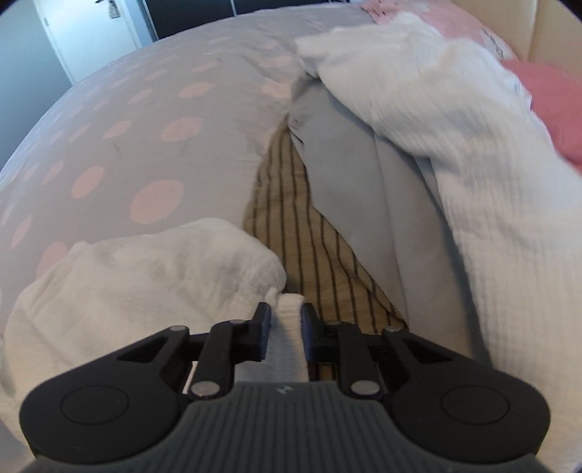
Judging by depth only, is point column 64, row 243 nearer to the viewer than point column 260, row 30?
Yes
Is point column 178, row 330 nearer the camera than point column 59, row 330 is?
Yes
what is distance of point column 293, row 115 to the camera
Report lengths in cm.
29.5
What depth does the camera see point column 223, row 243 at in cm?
16.2
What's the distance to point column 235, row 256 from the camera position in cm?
15.6
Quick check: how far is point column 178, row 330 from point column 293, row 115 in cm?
28.1
